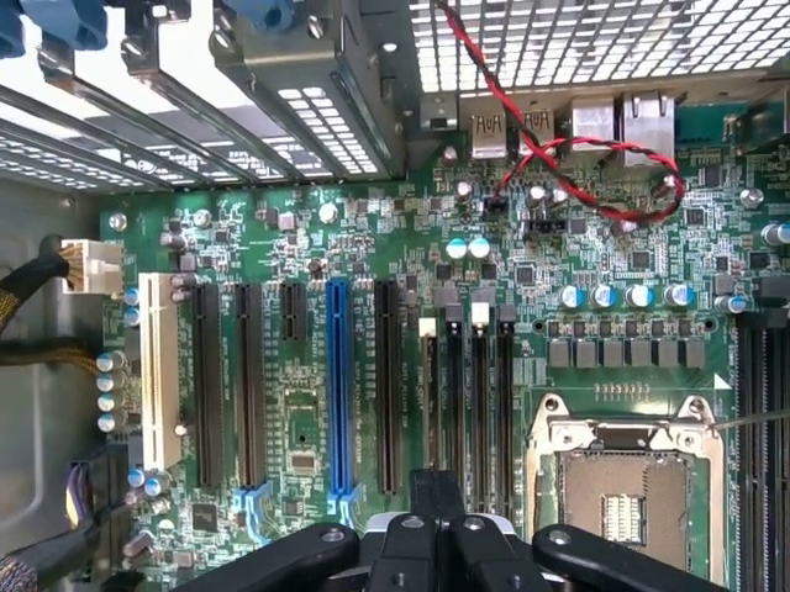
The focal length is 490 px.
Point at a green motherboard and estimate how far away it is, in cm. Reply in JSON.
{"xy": [424, 379], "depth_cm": 20.2}
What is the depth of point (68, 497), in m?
0.193
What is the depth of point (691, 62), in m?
0.149
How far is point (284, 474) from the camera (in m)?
0.218
